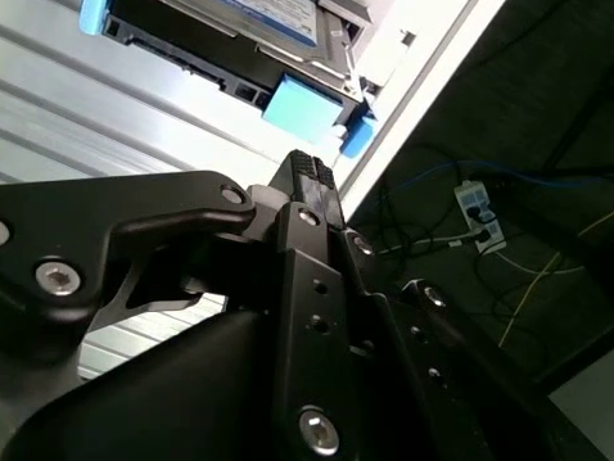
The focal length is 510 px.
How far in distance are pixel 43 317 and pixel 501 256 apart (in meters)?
1.488

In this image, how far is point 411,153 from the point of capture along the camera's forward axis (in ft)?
4.198

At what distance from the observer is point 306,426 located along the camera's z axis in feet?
0.215

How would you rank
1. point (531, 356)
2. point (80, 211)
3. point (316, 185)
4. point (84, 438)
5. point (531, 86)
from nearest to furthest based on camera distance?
1. point (84, 438)
2. point (80, 211)
3. point (316, 185)
4. point (531, 86)
5. point (531, 356)

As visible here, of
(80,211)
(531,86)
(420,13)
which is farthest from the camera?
(531,86)

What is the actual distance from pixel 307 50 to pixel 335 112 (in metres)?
0.033

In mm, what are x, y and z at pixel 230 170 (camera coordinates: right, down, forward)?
(-59, -47, 389)

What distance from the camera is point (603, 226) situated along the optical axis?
138.1cm

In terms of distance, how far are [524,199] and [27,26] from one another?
1.252m

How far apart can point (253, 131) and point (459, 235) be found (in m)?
1.139

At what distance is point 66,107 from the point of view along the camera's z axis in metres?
0.357

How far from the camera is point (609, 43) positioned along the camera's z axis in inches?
43.91

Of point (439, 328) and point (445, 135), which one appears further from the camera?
point (445, 135)

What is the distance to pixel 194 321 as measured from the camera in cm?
48.6

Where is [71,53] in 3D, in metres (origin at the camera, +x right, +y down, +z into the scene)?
(-0.162, -0.122, 0.334)

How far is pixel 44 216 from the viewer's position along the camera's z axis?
7.8 cm

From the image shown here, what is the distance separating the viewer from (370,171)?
39.0 centimetres

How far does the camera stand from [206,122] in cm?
36.6

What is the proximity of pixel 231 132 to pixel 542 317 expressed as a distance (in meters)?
1.457

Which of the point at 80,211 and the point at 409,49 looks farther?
the point at 409,49

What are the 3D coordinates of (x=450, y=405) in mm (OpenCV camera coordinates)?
(23, 28, 83)

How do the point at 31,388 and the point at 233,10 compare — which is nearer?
the point at 31,388

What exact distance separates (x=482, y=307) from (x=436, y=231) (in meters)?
0.317
